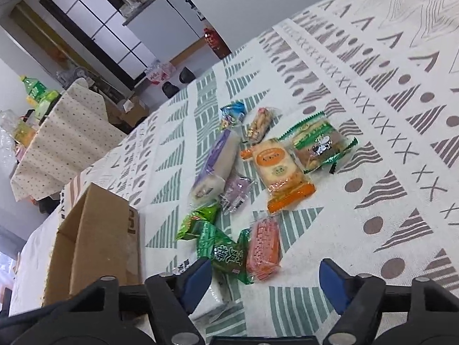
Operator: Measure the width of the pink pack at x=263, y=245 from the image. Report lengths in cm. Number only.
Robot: 3.0
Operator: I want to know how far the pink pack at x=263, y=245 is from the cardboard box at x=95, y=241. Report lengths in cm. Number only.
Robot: 21.9
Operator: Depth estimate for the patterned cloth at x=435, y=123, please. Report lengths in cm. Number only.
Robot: 21.2
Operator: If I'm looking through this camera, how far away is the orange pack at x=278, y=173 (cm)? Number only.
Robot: 26.1
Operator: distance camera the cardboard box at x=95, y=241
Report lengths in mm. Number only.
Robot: 287
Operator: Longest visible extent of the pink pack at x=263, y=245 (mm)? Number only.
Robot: 59
